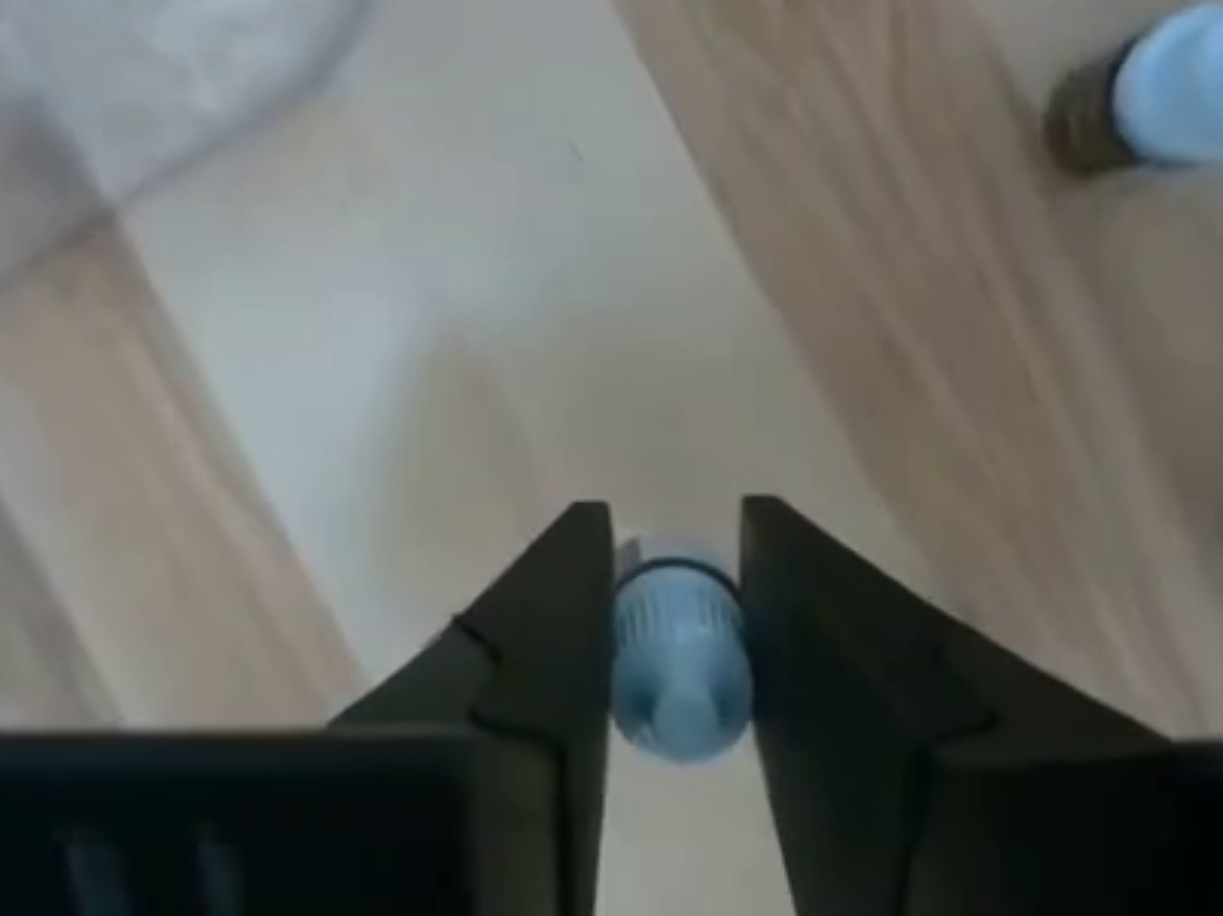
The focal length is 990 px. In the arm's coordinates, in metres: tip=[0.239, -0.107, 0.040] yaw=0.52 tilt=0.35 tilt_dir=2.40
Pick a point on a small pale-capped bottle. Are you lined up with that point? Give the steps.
Small pale-capped bottle: pixel (679, 674)
Going straight down, the gripper lands at: (686, 550)
Gap right in the picture ~ 0.000 m
Gap up in the picture ~ -0.006 m
Picture right, in the arm's axes = (cos(yaw), sin(yaw)) = (cos(0.52), sin(0.52)) = (0.868, 0.497)
Picture up, in the arm's axes = (-sin(yaw), cos(yaw)) = (-0.497, 0.868)
Move = gap right * picture right + gap up * picture up = 0.000 * (0.868, 0.497) + (-0.006) * (-0.497, 0.868) = (0.003, -0.005) m
New position = tip + move = (0.239, -0.107) + (0.003, -0.005) = (0.242, -0.112) m
Distance to move = sqrt(0.003**2 + (-0.005)**2) = 0.006 m
Lined up (within 0.02 m)? 0.006 < 0.02, so yes
